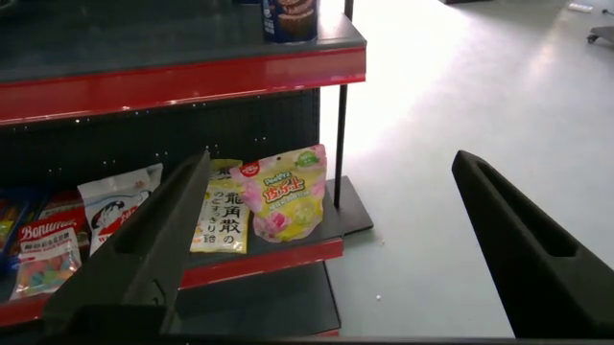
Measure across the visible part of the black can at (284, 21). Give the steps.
Physical size ≈ 6.0 cm
Edges: (263, 21), (317, 21)
Apparent size = 317 - 263 = 54 px
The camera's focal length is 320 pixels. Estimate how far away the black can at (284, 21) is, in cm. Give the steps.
Depth = focal length * physical size / apparent size = 320 * 6.0 / 54 = 35.6 cm
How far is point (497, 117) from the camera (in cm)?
199.2
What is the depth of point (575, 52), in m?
2.557
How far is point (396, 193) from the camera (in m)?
1.521
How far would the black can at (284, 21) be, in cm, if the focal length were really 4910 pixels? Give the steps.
Depth = focal length * physical size / apparent size = 4910 * 6.0 / 54 = 545.6 cm
